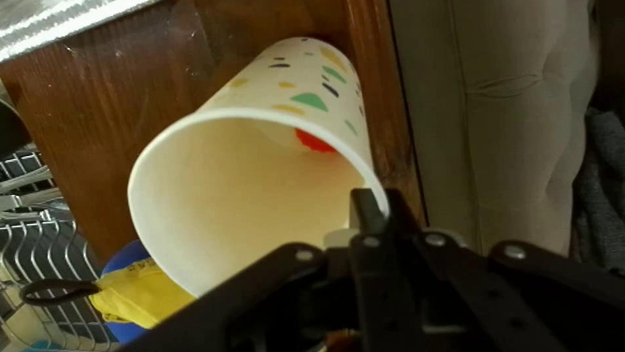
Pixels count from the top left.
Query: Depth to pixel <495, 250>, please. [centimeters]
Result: Roughly 12.6 cm from the viewpoint.
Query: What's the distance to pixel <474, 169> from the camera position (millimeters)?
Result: It's 611 mm away.
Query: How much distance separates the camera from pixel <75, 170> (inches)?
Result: Roughly 13.8 in.
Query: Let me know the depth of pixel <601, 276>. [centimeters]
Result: Approximately 11.5 cm.
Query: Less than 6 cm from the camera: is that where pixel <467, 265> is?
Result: No.
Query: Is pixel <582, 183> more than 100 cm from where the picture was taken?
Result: No.
